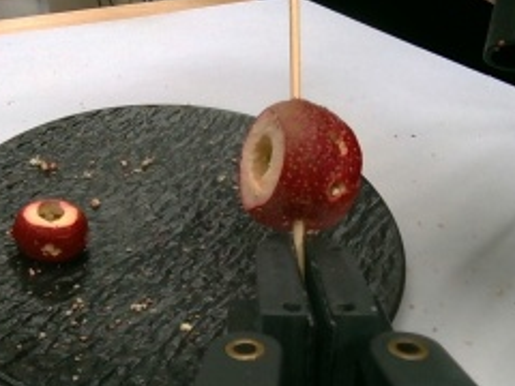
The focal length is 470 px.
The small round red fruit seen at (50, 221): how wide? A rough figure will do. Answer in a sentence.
To grasp the small round red fruit seen at (50, 221), the gripper must open about 3 cm.

